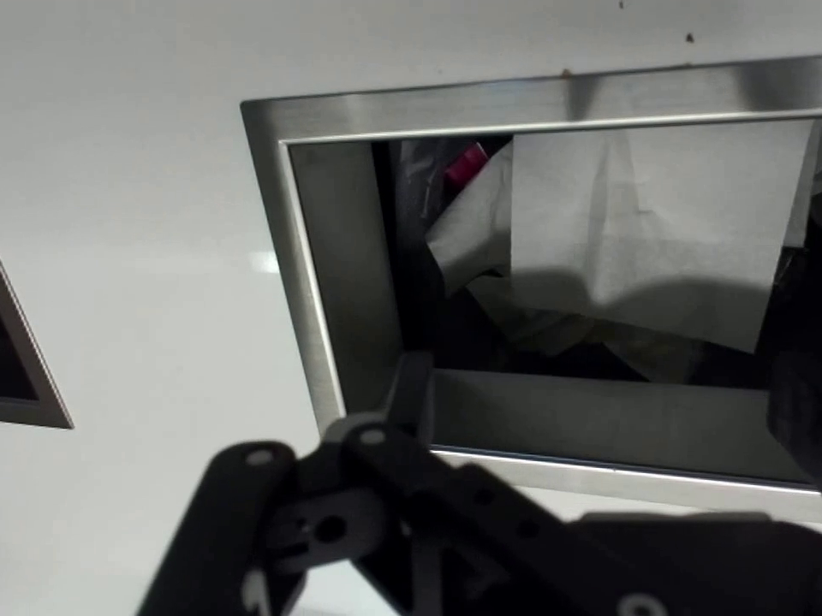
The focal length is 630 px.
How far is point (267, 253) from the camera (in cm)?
30.0
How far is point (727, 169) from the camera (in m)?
0.328
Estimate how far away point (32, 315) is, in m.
0.373
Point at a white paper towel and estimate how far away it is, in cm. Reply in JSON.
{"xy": [658, 214], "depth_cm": 35.1}
